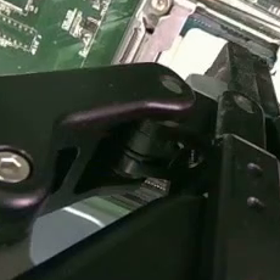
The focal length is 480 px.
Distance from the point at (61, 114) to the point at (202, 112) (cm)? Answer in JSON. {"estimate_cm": 4.2}
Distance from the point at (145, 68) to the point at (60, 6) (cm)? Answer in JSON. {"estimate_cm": 11.6}
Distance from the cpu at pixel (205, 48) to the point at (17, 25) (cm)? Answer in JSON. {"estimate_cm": 8.5}
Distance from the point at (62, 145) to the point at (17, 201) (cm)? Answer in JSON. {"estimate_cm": 2.0}
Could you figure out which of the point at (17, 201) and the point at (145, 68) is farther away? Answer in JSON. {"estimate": "point at (145, 68)"}
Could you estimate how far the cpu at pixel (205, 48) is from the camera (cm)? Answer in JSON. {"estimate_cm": 20.4}
